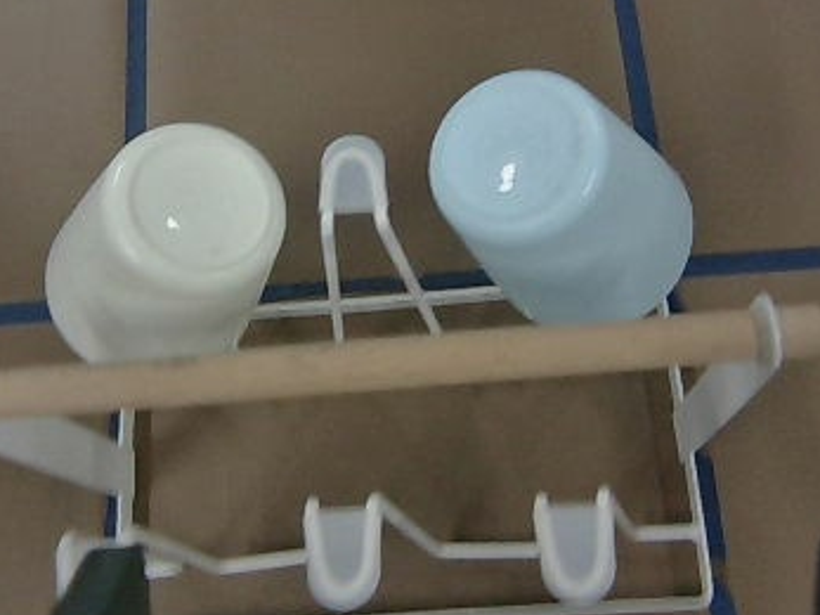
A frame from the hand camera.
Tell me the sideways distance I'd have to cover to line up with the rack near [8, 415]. 0.117 meters left.
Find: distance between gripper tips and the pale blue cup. 0.192 meters.
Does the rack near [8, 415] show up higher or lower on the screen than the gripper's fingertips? Higher.
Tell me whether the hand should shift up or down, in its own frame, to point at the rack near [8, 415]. Down.
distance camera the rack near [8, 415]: 0.298 meters.
